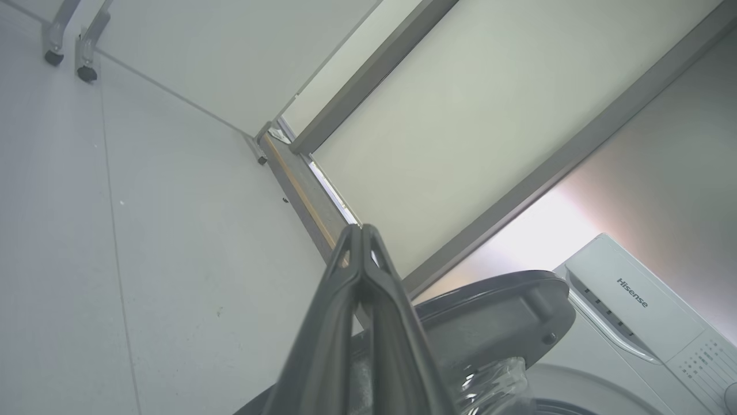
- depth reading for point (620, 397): 41.6 centimeters
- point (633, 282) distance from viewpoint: 45.7 centimeters
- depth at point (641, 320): 43.7 centimeters
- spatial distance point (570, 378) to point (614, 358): 7.6 centimeters
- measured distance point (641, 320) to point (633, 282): 6.1 centimeters
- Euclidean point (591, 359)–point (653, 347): 9.6 centimeters
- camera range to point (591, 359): 43.9 centimeters
